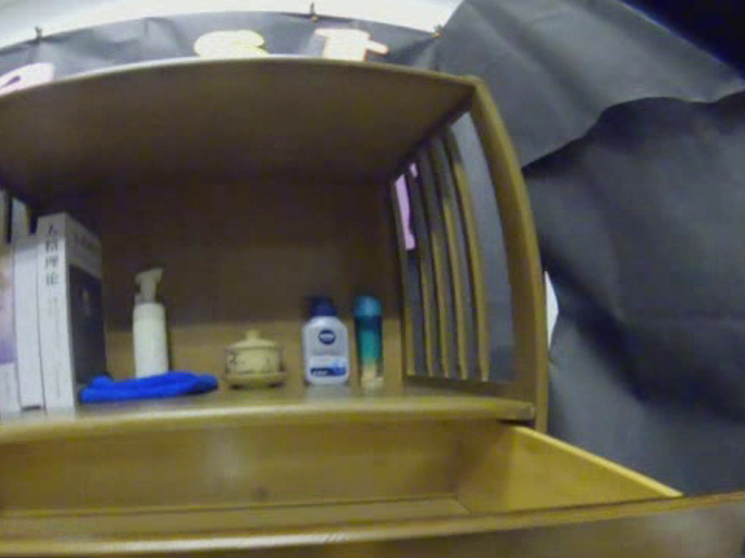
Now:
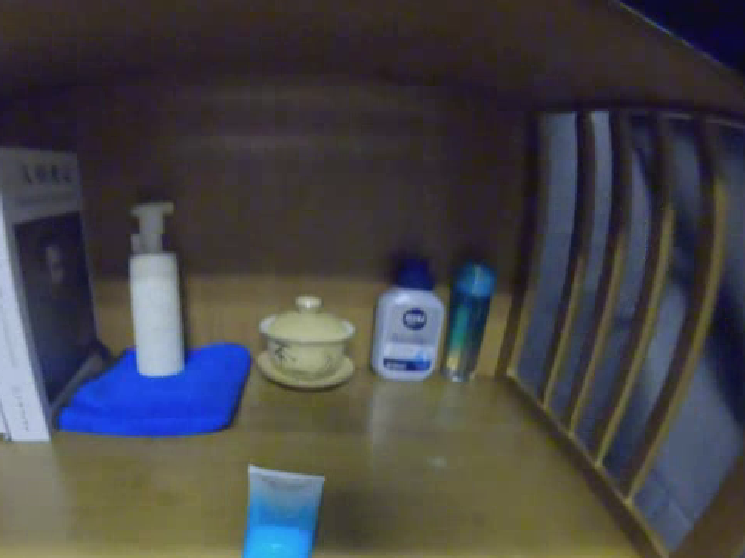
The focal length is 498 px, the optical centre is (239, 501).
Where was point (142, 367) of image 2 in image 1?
[140, 374]
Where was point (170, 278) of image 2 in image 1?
[160, 319]
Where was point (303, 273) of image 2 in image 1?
[248, 319]
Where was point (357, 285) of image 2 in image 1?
[285, 325]
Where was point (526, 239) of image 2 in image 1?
[399, 274]
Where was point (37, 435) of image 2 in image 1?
[65, 402]
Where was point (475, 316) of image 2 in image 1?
[374, 335]
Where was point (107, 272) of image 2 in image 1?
[116, 323]
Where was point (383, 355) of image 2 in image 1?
[309, 366]
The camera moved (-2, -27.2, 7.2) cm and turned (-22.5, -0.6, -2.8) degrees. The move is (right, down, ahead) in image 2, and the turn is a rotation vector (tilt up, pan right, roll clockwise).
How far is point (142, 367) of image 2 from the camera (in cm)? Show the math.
Match in image 1: (140, 374)
Lens distortion: too large to triangulate
Estimated depth ~ 43.7 cm
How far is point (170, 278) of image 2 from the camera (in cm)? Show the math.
Match in image 1: (160, 319)
Lens distortion: too large to triangulate
Estimated depth ~ 38.5 cm
